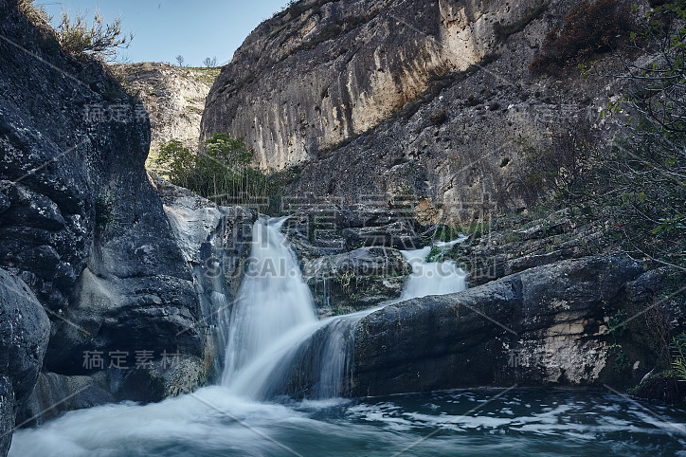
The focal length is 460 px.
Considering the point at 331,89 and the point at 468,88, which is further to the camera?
the point at 331,89

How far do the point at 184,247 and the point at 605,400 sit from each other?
24.3 ft

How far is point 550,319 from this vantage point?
7690 mm

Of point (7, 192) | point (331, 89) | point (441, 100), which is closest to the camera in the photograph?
point (7, 192)

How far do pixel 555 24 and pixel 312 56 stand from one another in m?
12.3

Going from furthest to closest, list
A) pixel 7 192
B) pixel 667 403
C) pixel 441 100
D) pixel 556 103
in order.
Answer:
pixel 441 100 → pixel 556 103 → pixel 667 403 → pixel 7 192

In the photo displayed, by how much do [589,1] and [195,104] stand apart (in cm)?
3186

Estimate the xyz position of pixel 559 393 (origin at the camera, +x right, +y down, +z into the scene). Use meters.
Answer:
(3.48, 2.64, 7.28)

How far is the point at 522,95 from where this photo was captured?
54.8 ft

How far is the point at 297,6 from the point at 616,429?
91.8ft

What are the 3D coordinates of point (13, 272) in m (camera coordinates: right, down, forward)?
(-3.65, 0.49, 5.09)

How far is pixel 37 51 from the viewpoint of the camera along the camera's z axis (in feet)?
20.3

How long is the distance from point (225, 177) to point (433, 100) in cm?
983

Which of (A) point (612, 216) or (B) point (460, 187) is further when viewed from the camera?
(B) point (460, 187)

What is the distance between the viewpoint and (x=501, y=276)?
9559 mm

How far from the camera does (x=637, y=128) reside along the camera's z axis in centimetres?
604

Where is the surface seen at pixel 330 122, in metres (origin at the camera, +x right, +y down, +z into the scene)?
(-0.64, -5.28, 22.98)

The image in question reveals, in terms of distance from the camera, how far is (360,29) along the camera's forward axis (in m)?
22.9

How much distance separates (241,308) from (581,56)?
46.0 ft

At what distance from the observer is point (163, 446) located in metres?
5.48

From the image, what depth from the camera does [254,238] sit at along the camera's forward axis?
1130 cm

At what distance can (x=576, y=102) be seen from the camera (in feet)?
50.5
